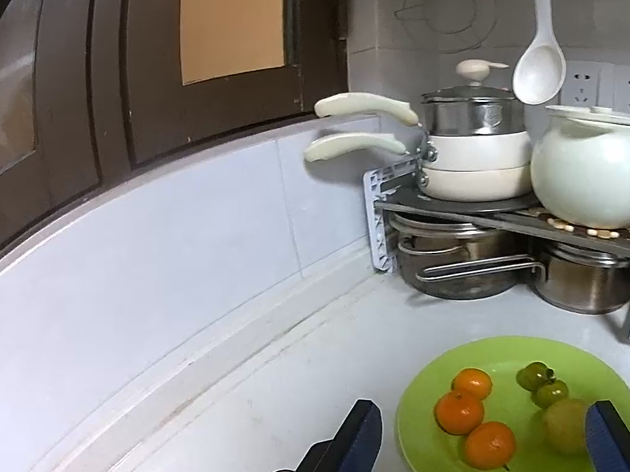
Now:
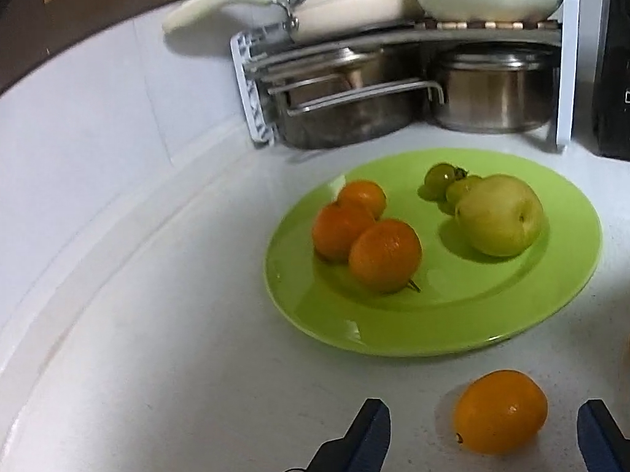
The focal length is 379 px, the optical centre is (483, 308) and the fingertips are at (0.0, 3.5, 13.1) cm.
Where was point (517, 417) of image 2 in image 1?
out of view
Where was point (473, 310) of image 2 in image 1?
out of view
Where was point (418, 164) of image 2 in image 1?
[518, 350]
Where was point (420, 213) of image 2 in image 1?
[516, 400]
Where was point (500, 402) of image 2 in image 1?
out of view
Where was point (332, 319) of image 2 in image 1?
out of view
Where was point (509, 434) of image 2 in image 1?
out of view
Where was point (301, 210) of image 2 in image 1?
[423, 377]
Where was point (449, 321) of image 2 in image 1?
out of view
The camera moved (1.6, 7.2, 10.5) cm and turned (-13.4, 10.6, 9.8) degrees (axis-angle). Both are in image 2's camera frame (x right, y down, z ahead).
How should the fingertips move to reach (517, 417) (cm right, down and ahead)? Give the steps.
In image 1: out of view, so can't triangulate
Depth by eye ~ 13.8 cm
Right of the camera = (x - centre x) * depth / focal length = (517 - 483) * 13.8 / 379 = 1.2 cm
Down from the camera = (y - centre y) * depth / focal length = (417 - 308) * 13.8 / 379 = 4.0 cm
Offset = (right, down, depth) - fingertips = (1.2, 4.0, 13.8) - (0.0, 3.5, 13.1) = (1.2, 0.5, 0.7) cm
Between the fingers? maybe
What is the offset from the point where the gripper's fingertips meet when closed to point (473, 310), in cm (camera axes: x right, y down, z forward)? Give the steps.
In image 1: out of view, so can't triangulate
Depth by eye ~ 19.1 cm
Right of the camera = (x - centre x) * depth / focal length = (473 - 483) * 19.1 / 379 = -0.5 cm
Down from the camera = (y - centre y) * depth / focal length = (310 - 308) * 19.1 / 379 = 0.1 cm
Offset = (right, down, depth) - fingertips = (-0.5, 0.1, 19.1) - (0.0, 3.5, 13.1) = (-0.5, -3.4, 6.0) cm
Between the fingers? no
